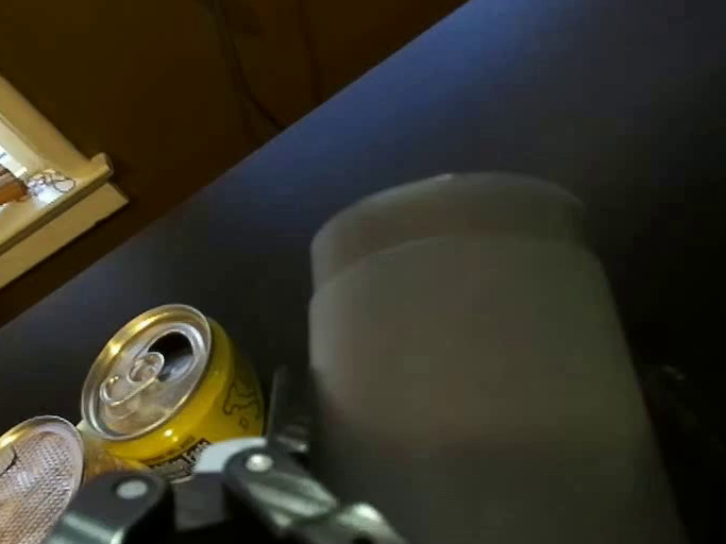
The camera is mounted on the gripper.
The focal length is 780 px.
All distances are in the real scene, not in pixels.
A straight line from the spot at column 712, row 179 to the spot at column 691, row 41 would be 98 mm long.
The spot at column 142, row 34 sits 1006 mm from the camera.
Between the spot at column 712, row 179 and the spot at column 340, row 311, the one closer to the camera is the spot at column 340, row 311.
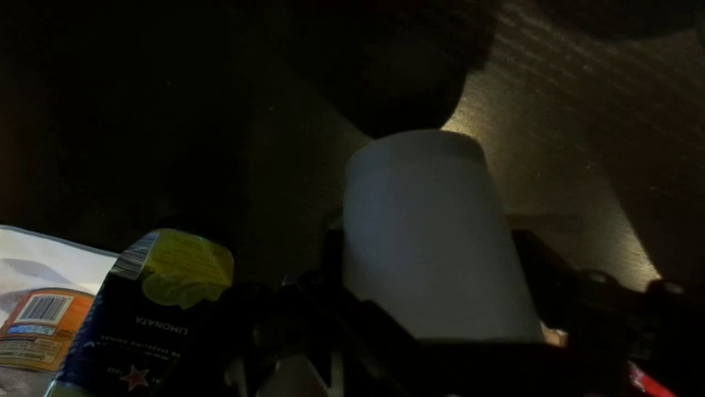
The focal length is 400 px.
A straight line from the spot at column 647, row 250 to the spot at column 245, row 219 would be 259 mm long.
The spot at column 37, row 239 sits 268 mm from the camera.
Between the spot at column 367, row 257 and the spot at column 627, row 246, the one closer to the camera is the spot at column 367, row 257.
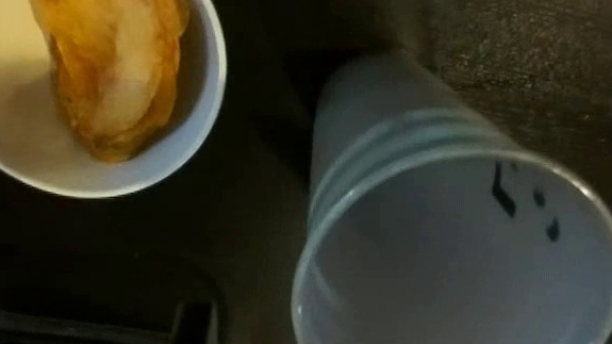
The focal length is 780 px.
A straight line from the spot at column 525, row 84 to the spot at column 433, row 59 would be 47 mm long.
The spot at column 40, row 67 sits 351 mm from the camera.
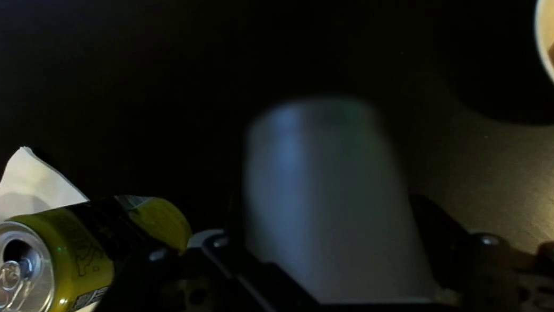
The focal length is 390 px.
A straight line from the spot at column 181, row 53 to the spot at column 73, row 112 would be 117 mm long.
The spot at column 159, row 259 sits 108 mm from the camera.
